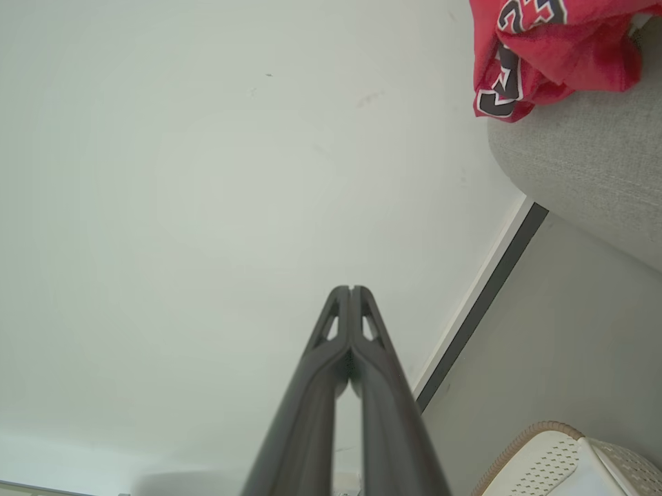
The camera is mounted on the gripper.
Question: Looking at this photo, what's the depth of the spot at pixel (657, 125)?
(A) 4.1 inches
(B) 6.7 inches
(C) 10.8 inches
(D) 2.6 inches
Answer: (B)

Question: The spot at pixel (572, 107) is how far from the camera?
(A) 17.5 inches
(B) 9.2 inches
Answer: (B)

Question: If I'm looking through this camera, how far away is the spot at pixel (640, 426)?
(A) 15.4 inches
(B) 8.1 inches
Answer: (A)

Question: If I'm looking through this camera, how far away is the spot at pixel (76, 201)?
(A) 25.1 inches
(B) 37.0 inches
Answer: (A)

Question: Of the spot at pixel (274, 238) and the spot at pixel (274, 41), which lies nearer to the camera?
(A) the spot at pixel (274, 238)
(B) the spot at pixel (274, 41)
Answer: (B)

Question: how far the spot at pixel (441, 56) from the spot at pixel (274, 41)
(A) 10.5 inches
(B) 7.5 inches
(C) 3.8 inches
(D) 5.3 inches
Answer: (A)

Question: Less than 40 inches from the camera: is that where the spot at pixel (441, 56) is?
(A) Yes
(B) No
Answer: (A)

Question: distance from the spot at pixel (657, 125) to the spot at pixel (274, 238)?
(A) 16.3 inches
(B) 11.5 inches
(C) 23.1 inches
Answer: (C)

